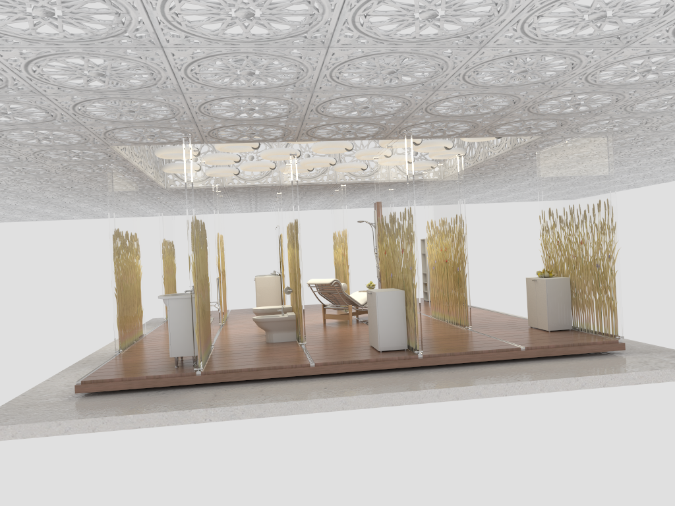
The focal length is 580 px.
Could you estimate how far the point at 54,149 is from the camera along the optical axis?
25.6ft

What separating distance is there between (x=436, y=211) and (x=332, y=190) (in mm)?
4925

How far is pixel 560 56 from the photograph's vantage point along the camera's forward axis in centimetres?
498

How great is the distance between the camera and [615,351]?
7227mm

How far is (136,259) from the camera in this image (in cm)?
931

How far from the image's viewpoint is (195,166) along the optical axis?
22.2 ft

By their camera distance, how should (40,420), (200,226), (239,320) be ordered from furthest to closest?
(239,320)
(200,226)
(40,420)

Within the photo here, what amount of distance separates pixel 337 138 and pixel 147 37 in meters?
4.09

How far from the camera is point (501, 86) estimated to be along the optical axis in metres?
5.82

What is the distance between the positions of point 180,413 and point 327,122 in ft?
12.1

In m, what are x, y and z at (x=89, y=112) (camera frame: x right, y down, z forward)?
(-2.54, -1.44, 6.00)

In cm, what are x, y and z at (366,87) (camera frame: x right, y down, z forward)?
(28, -159, 562)

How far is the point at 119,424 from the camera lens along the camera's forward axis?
533 cm

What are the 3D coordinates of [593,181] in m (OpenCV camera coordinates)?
(3.24, -0.90, 7.40)

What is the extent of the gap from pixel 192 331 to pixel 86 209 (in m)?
11.0

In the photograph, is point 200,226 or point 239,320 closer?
point 200,226

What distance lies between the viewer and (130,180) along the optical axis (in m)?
9.21

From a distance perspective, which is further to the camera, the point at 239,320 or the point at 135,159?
the point at 239,320

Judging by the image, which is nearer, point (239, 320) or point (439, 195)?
point (439, 195)

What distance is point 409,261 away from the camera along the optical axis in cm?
683

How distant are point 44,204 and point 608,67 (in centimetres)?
1316

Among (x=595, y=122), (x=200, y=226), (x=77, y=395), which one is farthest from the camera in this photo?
(x=595, y=122)

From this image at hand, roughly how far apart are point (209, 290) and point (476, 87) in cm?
427
